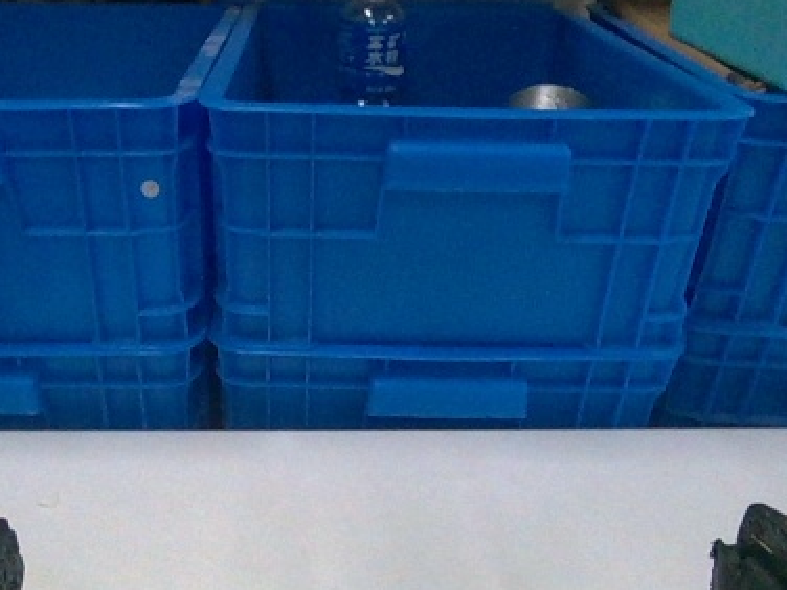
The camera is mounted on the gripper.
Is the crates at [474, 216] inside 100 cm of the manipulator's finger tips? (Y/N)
Y

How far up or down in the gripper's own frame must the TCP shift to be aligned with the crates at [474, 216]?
down 11.2 cm

